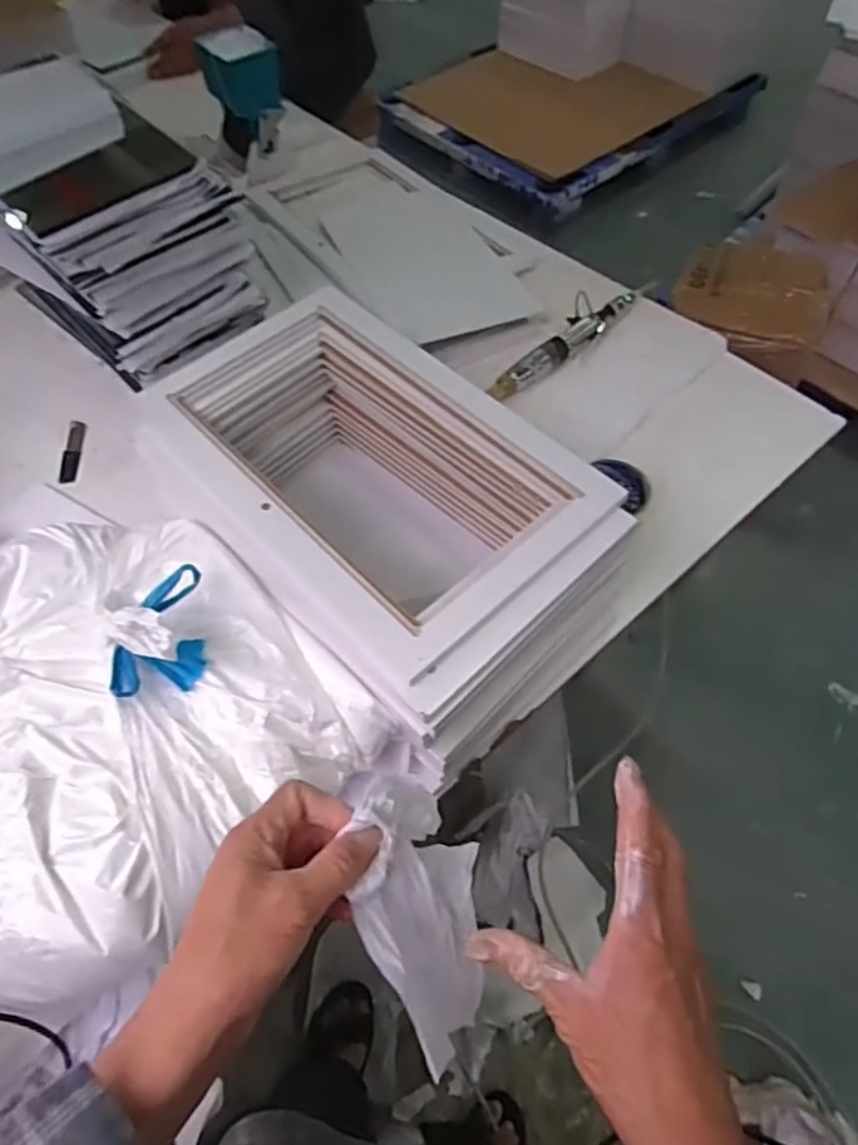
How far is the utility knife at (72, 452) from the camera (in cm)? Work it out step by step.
Edge pixels: (78, 421), (65, 484)
Actual span parallel to the image plane ≈ 8.0 cm
Apparent span = √((78 - 65)² + (484 - 421)²) = 64 px
Focal length ≈ 700 px
Distance from the camera = focal length × actual span / apparent span = 700 × 8.0 / 64 = 87.5 cm
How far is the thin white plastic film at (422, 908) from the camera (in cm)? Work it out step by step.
Edge pixels: (416, 783), (433, 1080)
Actual span parallel to the image plane ≈ 17.4 cm
Apparent span = √((433 - 416)² + (1080 - 783)²) = 297 px
Distance from the camera = focal length × actual span / apparent span = 700 × 17.4 / 297 = 41.0 cm
